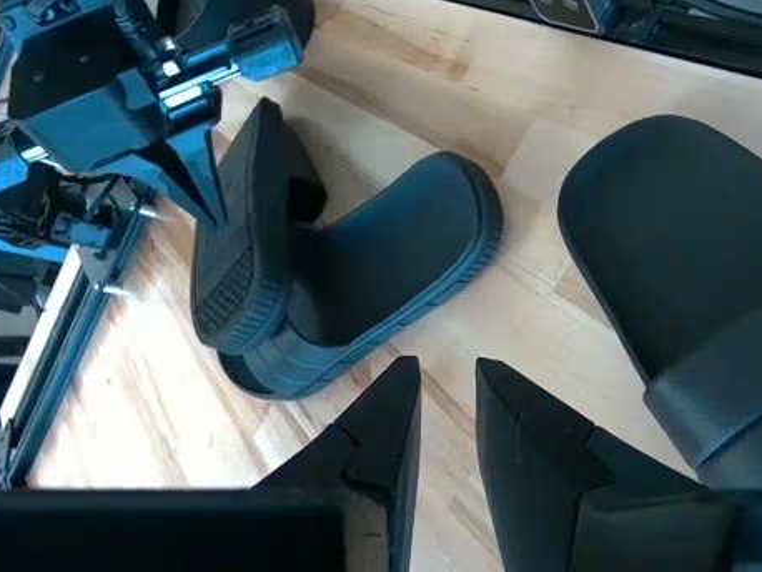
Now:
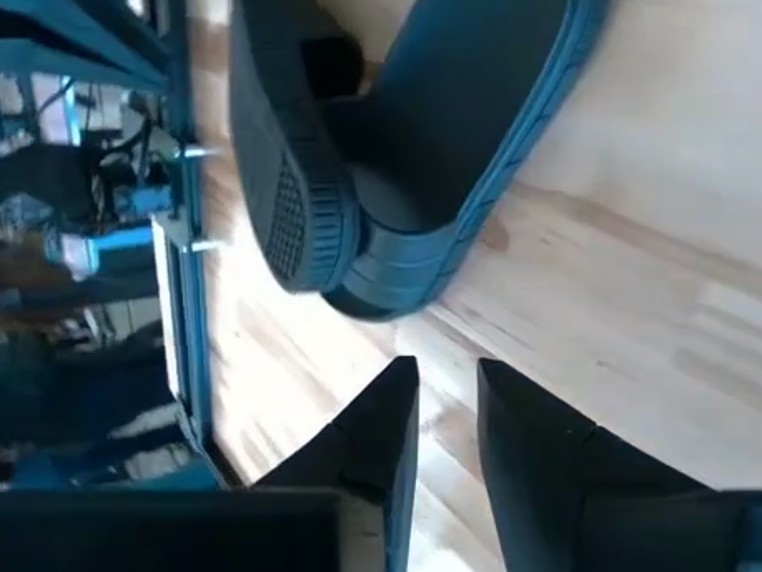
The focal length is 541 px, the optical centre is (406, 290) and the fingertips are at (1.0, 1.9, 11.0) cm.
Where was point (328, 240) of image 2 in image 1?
[258, 314]
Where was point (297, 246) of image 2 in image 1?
[231, 309]
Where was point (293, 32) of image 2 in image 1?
[287, 168]
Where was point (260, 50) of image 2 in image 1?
[259, 171]
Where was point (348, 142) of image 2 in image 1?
[297, 258]
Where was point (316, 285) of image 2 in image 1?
[230, 345]
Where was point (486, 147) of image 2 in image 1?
[390, 305]
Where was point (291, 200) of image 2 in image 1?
[242, 276]
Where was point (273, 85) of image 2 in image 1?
[259, 197]
